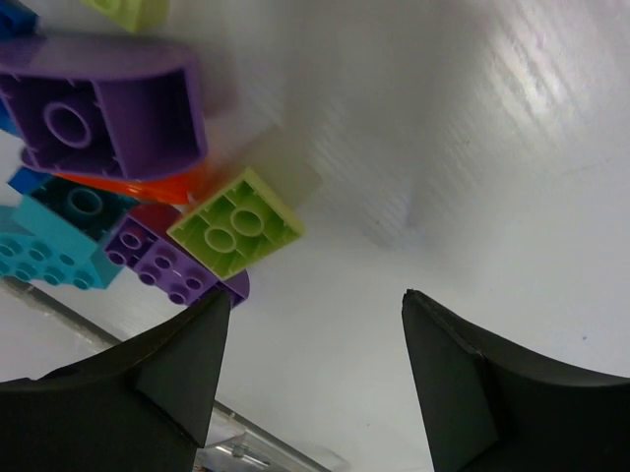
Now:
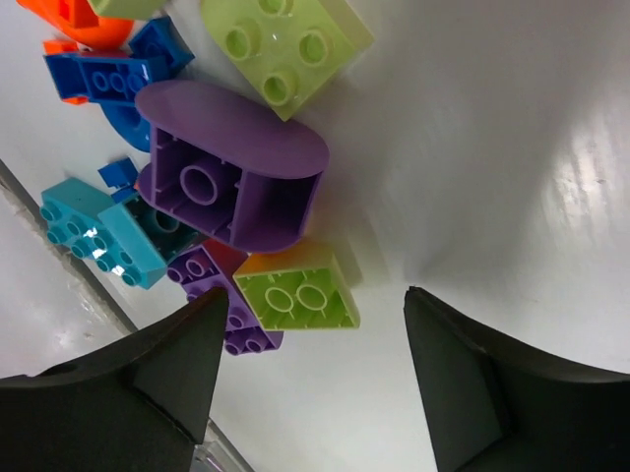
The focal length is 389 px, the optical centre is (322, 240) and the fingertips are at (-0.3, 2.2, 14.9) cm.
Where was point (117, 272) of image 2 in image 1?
[68, 281]
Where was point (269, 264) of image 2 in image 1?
[194, 204]
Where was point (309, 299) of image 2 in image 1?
[245, 225]
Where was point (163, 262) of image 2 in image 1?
[95, 244]
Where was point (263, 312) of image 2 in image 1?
[213, 261]
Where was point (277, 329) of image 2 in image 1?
[233, 274]
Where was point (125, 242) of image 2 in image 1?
[57, 241]
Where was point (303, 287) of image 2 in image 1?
[234, 214]
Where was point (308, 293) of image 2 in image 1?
[242, 219]
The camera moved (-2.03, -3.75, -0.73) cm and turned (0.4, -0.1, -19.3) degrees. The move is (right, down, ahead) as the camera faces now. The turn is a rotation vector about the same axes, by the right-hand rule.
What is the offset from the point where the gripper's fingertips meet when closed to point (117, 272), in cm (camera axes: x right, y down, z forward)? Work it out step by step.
Match in image 1: (68, 281)
Lens distortion: small
Corrected for the turn = (68, 281) rotated by (-0.4, 0.1, 19.3) degrees = (69, 198)
Shift in y = 198 - 272 = -74 px
Pixels from centre = 198 - 240 = -42 px
Depth = (focal length * move down - pixels from centre * move ahead) / shift = (389 * (-3.75) - (-42) * (-0.73)) / (-74) = (-1458.75 - 30.66) / (-74) = -1489.41 / (-74) = 20.1 cm
Right of the camera = (x - centre x) * depth / focal length = (117 - 322) * 20.1 / 389 = -10.6 cm
Down from the camera = (y - centre y) * depth / focal length = (272 - 240) * 20.1 / 389 = 1.7 cm
From the fingertips = (right, down, depth) - fingertips = (-10.6, 1.7, 20.1) - (-0.3, 2.2, 14.9) = (-10.3, -0.5, 5.2) cm
Would closing now pinch that exact spot? no
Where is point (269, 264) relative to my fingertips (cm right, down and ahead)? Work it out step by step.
Match in image 1: (194, 204)
Lens distortion: small
Corrected for the turn = (194, 204) rotated by (-0.4, 0.1, 19.3) degrees = (213, 167)
Shift in y = 167 - 264 = -97 px
Pixels from centre = 167 - 240 = -73 px
Depth = (focal length * move down - pixels from centre * move ahead) / shift = (389 * (-3.75) - (-73) * (-0.73)) / (-97) = (-1458.75 - 53.29) / (-97) = -1512.04 / (-97) = 15.6 cm
Right of the camera = (x - centre x) * depth / focal length = (269 - 322) * 15.6 / 389 = -2.1 cm
Down from the camera = (y - centre y) * depth / focal length = (264 - 240) * 15.6 / 389 = 1.0 cm
From the fingertips = (right, down, depth) - fingertips = (-2.1, 1.0, 15.6) - (-0.3, 2.2, 14.9) = (-1.8, -1.2, 0.7) cm
Would closing now pinch that exact spot? maybe
